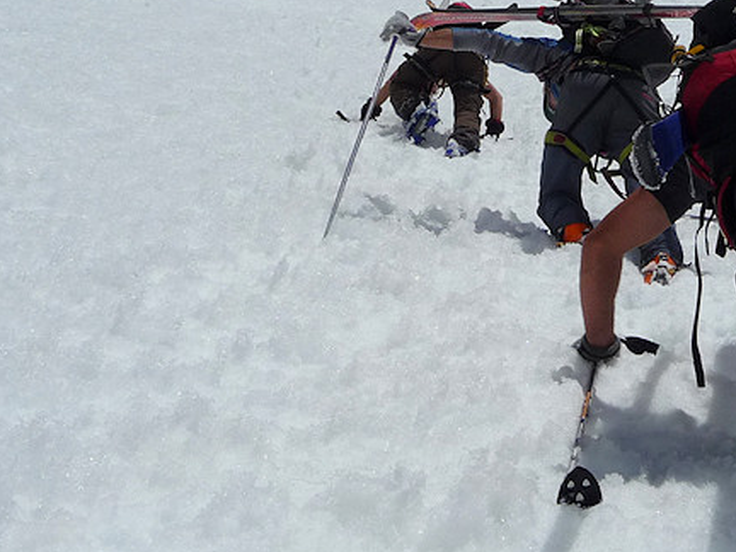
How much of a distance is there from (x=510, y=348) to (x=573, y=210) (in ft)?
6.84

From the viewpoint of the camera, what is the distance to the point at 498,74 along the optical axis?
11.4m

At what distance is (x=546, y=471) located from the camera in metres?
2.89

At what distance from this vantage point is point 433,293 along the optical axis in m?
4.16

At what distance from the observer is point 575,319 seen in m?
4.07

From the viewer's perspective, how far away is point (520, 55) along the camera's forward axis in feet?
18.9

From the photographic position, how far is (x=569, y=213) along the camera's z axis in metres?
5.46

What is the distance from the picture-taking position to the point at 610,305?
3486mm

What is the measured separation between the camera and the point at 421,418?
309 cm

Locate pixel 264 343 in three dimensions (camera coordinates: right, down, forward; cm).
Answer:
(-37, 25, 358)

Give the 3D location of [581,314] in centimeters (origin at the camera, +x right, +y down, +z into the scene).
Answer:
(101, 18, 407)

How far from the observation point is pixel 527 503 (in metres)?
2.68

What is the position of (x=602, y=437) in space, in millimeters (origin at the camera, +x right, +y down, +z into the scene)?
(841, 571, 3101)
